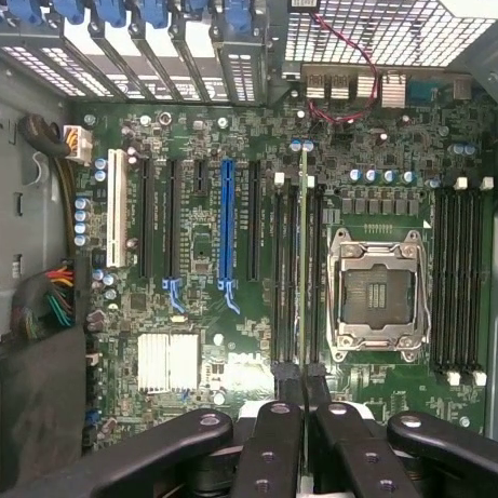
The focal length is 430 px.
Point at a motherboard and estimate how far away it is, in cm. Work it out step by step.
Location: (255, 238)
Endpoints: (93, 273), (489, 256)
Size in pixels = √((489 - 93)² + (273 - 256)²) = 396 px
Real size ≈ 30.6 cm
Depth = focal length × real size / size in pixels = 430 × 30.6 / 396 = 33.2 cm
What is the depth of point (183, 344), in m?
0.321
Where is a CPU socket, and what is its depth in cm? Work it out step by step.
Location: (377, 311)
Endpoints: (378, 242), (378, 350)
Size in pixels = 350 - 242 = 108 px
Real size ≈ 8.4 cm
Depth = focal length × real size / size in pixels = 430 × 8.4 / 108 = 33.4 cm
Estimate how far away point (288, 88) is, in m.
0.321
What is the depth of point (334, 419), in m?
0.104
